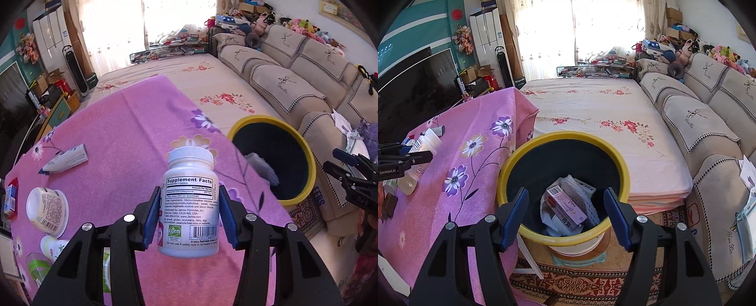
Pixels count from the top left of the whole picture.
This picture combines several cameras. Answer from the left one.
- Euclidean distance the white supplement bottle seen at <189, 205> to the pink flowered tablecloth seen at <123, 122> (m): 0.23
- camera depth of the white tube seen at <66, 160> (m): 0.19
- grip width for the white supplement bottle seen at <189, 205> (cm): 4
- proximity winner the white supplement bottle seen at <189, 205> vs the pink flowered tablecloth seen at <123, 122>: white supplement bottle
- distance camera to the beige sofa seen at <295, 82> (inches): 33
